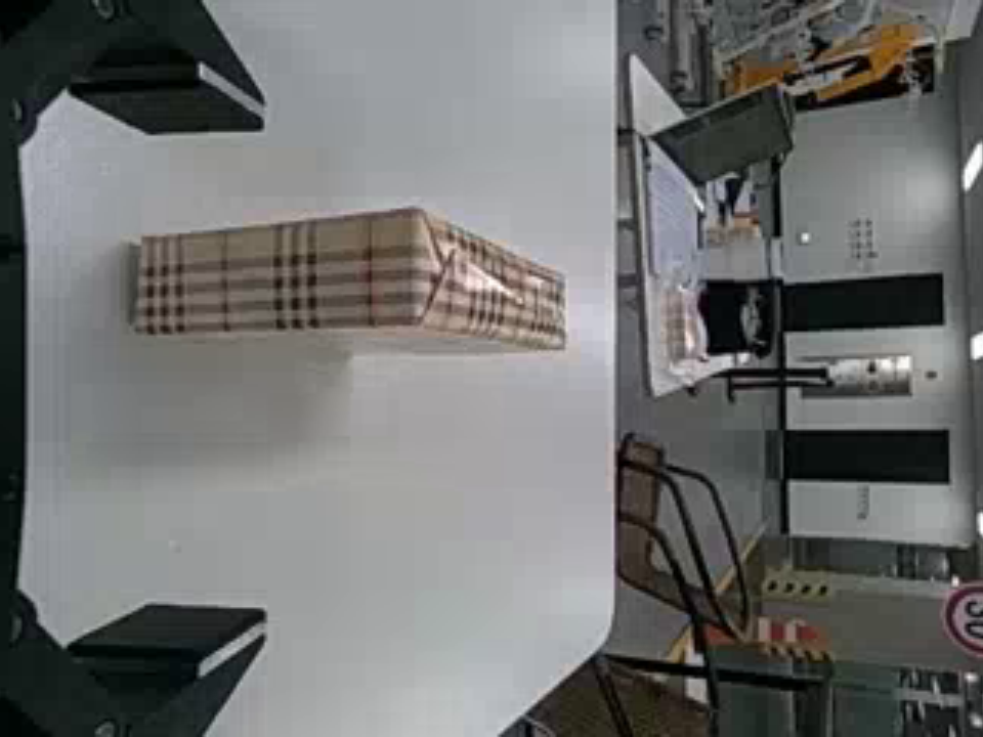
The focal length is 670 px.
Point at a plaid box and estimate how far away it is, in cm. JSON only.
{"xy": [293, 277], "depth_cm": 18.4}
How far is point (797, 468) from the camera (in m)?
9.77
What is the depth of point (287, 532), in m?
0.27
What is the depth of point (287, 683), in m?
0.27
